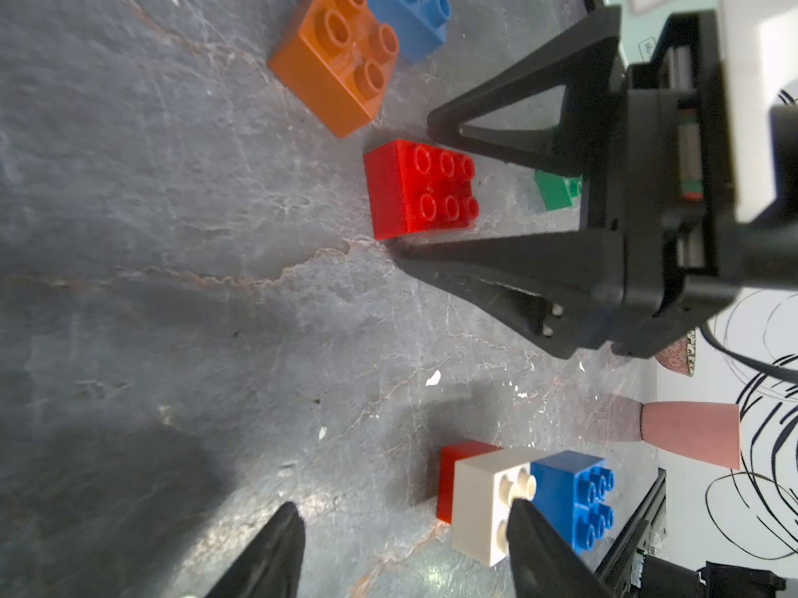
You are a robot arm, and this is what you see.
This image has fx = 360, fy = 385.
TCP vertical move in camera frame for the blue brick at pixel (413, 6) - up
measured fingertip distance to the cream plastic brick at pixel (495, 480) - 0.056 m
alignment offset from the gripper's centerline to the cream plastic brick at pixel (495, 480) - right by 0.035 m / down by 0.029 m
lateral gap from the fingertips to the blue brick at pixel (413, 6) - right by 0.004 m
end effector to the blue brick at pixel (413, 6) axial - 0.109 m
